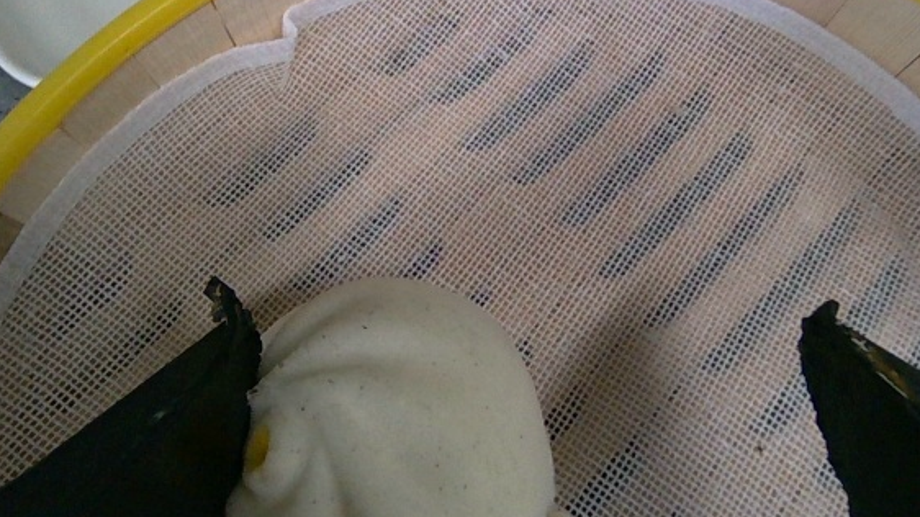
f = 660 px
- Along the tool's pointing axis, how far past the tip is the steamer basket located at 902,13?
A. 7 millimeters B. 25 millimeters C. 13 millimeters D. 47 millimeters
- D.
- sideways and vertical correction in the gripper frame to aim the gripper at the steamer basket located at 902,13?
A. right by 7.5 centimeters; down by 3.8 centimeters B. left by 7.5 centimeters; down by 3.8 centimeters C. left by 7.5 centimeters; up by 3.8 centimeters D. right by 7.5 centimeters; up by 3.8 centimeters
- D.
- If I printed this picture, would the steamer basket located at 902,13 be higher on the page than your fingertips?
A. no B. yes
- B.
